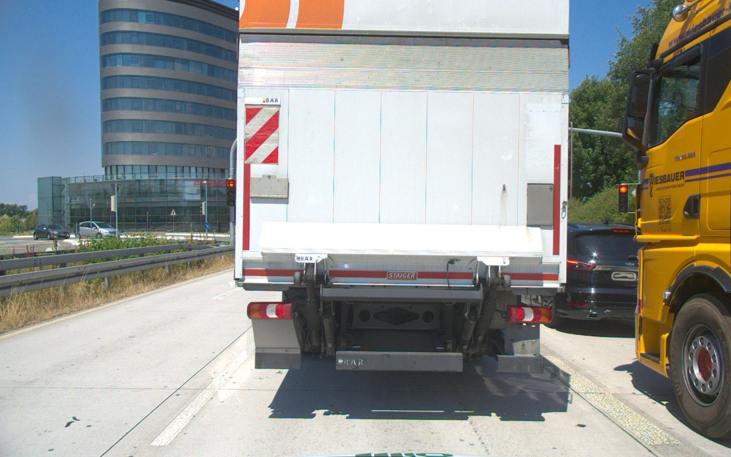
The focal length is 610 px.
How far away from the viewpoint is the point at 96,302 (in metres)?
11.9

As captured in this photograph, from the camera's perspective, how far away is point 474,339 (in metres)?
4.93

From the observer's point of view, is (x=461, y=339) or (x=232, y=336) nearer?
(x=461, y=339)

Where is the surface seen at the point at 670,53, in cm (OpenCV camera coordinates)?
(270, -147, 556)

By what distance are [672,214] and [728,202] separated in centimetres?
82

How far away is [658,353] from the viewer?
5635mm

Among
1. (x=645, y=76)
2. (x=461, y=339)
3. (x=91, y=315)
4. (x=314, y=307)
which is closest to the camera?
(x=461, y=339)

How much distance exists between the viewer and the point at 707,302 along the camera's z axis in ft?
15.6

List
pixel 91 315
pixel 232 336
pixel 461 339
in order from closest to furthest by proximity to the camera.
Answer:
1. pixel 461 339
2. pixel 232 336
3. pixel 91 315

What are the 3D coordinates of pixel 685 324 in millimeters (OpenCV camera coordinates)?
(2576, 782, 5052)

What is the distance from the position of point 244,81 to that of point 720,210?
372cm

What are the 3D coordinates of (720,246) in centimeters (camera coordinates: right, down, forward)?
(265, 16, 467)

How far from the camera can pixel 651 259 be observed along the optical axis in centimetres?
575

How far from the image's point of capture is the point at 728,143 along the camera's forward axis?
15.0ft

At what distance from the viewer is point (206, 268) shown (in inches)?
794

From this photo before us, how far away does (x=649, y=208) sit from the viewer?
19.3 feet

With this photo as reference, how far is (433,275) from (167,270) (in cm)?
1505

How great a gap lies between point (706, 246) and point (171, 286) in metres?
12.8

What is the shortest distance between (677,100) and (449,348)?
120 inches

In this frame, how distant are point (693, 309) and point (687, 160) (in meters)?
1.18

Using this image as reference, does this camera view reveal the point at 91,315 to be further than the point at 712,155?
Yes

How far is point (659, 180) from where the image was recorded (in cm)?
561
